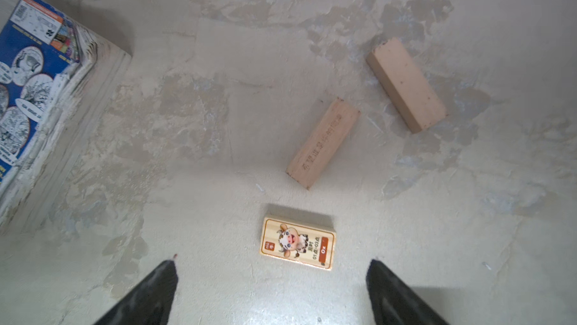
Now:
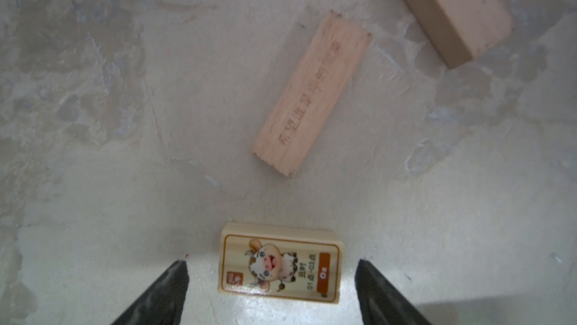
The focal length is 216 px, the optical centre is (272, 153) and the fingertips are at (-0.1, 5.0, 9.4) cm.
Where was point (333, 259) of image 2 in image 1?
[330, 242]
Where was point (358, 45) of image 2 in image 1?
[352, 117]
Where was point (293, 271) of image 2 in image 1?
[304, 246]
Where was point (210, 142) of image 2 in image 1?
[261, 164]
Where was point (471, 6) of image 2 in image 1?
[421, 100]
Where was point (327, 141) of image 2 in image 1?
[332, 170]
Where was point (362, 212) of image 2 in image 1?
[352, 218]
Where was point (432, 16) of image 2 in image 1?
[399, 103]
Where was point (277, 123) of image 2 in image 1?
[302, 157]
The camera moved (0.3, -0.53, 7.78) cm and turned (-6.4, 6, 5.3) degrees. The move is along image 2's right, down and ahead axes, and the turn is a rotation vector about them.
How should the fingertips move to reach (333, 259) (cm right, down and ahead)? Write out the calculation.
In image 1: (330, 242)
Lens distortion: small
With the camera's turn undone = (330, 242) rotated by (6.4, -6, -5.3) degrees = (311, 209)
Disparity in y = 209 - 259 = -50 px
Pixels from centre = 209 - 153 = 56 px
Depth = (focal length * move down - pixels from centre * move ahead) / disparity = (216 * (-0.53) - 56 * 7.78) / (-50) = (-114.48 - 435.68) / (-50) = -550.16 / (-50) = 11.0 cm
Right of the camera ~ 3.1 cm
Down from the camera ~ 5.1 cm
Offset = (right, down, depth) - fingertips = (3.1, 5.1, 11.0) - (-0.1, 5.0, 9.4) = (3.2, 0.1, 1.6) cm
Is that point where the fingertips would close? maybe
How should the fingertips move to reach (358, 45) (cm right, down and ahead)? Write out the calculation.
In image 1: (352, 117)
Lens distortion: small
With the camera's turn undone = (352, 117) rotated by (6.4, -6, -5.3) degrees = (324, 87)
Disparity in y = 87 - 45 = 42 px
Pixels from centre = 87 - 153 = -66 px
Depth = (focal length * move down - pixels from centre * move ahead) / disparity = (216 * (-0.53) - (-66) * 7.78) / 42 = (-114.48 - (-513.48)) / 42 = 399 / 42 = 9.5 cm
Right of the camera ~ 3.8 cm
Down from the camera ~ -4.4 cm
Offset = (right, down, depth) - fingertips = (3.8, -4.4, 9.5) - (-0.1, 5.0, 9.4) = (3.9, -9.4, 0.1) cm
Is that point where the fingertips would close? no
